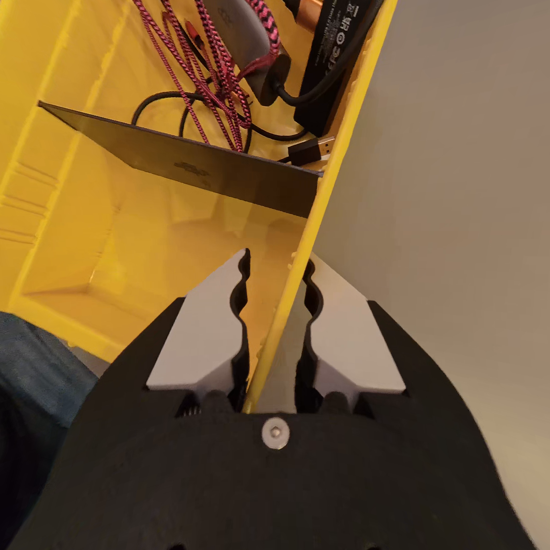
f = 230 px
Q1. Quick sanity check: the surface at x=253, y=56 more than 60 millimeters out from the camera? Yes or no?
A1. Yes

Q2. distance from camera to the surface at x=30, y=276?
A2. Its depth is about 173 millimeters.

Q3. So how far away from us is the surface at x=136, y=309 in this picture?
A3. I'd estimate 205 millimeters.

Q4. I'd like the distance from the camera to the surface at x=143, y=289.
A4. It's roughly 207 millimeters from the lens.

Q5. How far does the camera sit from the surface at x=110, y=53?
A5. 172 millimeters from the camera.

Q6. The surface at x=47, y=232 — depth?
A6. Estimated at 174 millimeters.

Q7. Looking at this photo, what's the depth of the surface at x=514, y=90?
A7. I'd say 174 millimeters.

